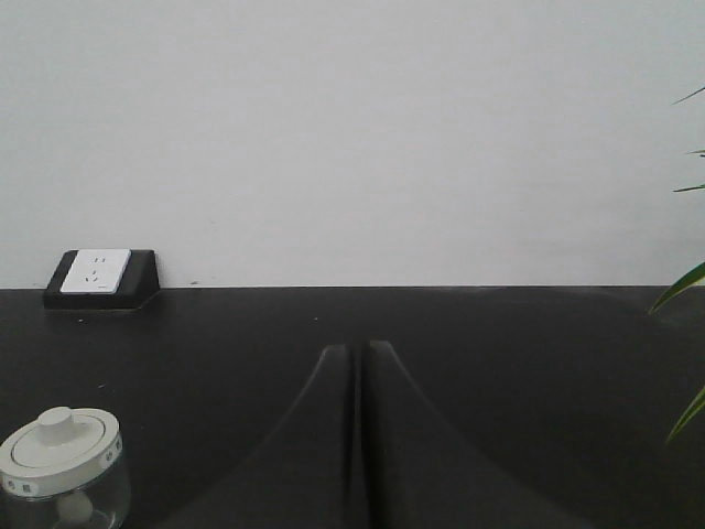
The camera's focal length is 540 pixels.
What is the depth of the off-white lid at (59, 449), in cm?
39.7
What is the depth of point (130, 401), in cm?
59.8
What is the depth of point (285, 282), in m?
0.907
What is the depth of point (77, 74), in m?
0.816
